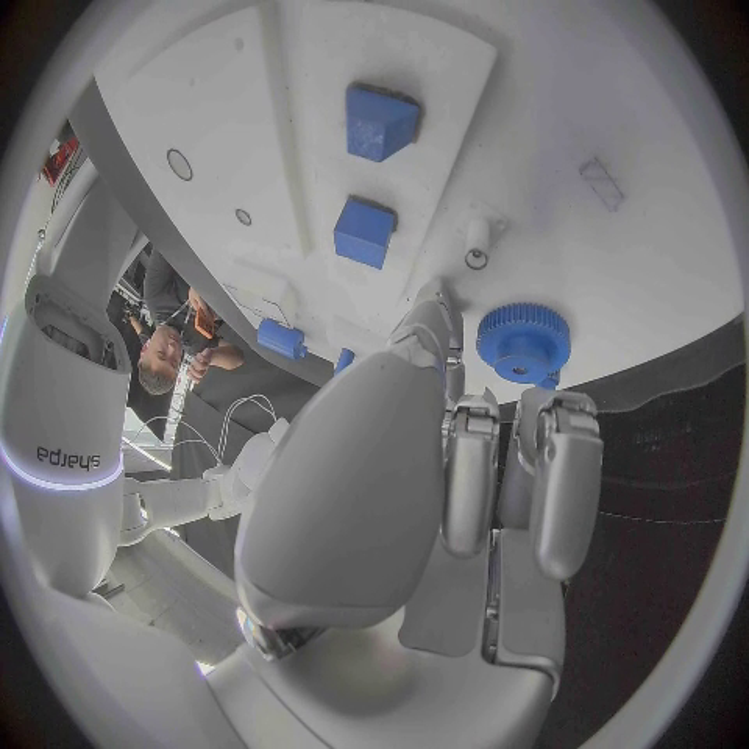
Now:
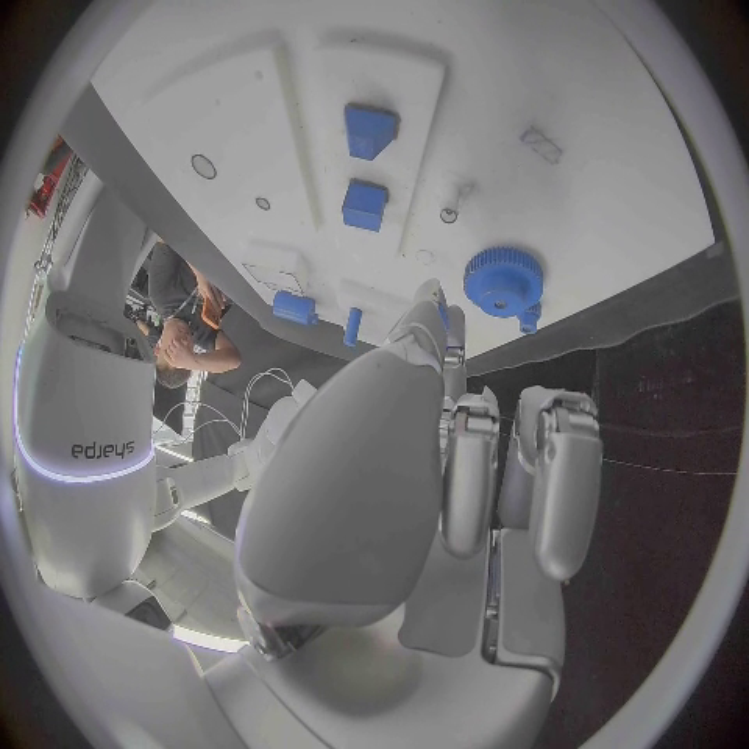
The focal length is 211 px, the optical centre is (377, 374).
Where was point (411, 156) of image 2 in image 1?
[435, 171]
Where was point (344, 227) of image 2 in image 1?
[337, 256]
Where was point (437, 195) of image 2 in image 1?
[460, 231]
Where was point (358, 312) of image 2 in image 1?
[350, 354]
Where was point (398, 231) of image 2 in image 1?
[405, 271]
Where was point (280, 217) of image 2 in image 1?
[263, 236]
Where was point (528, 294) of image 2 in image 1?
[552, 360]
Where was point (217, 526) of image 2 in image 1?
[190, 543]
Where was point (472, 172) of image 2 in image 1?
[510, 206]
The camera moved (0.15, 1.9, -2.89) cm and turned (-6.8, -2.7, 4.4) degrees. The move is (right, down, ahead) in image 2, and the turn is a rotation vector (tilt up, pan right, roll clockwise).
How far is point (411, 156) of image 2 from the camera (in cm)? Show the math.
Match in image 1: (435, 171)
Lens distortion: too large to triangulate
Depth ≈ 7.7 cm
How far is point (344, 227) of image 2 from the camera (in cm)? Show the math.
Match in image 1: (337, 256)
Lens distortion: too large to triangulate
Depth ≈ 14.0 cm
